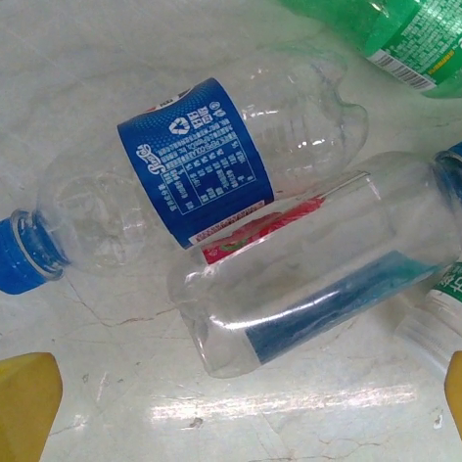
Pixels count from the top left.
Prompt: Dragging a cursor across the photo from the left edge to the right edge, which would it pass first, the green bottle near (432, 31) or the blue-label bottle near (192, 163)?
Response: the blue-label bottle

Prompt: Were the green bottle near (432, 31) and the blue-label bottle near (192, 163) swapped, would the camera then see the green bottle near (432, 31) to the left or right of the blue-label bottle near (192, 163)?
Response: left

Prompt: If the image is read out row by row starting from the top, is the green bottle near (432, 31) reached after the blue-label bottle near (192, 163)?
Response: no

